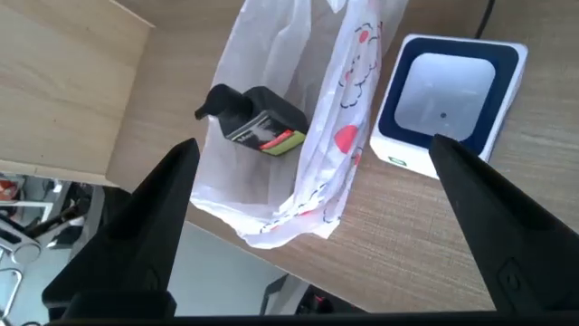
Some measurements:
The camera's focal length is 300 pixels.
* **farthest of pixel (488, 58) and pixel (226, 89):** Pixel (226, 89).
* **nearer the camera, pixel (574, 131) or pixel (68, 72):** Pixel (574, 131).
* **distance from camera to pixel (432, 86):** 23.2 centimeters.
* **depth of pixel (103, 88):** 55.3 centimeters.
* **pixel (369, 90) range from camera:** 26.3 centimeters.
* **dist pixel (432, 86) to pixel (103, 88):** 57.0 centimeters.
* **pixel (574, 131) to pixel (68, 72) dist:** 67.8 centimeters.
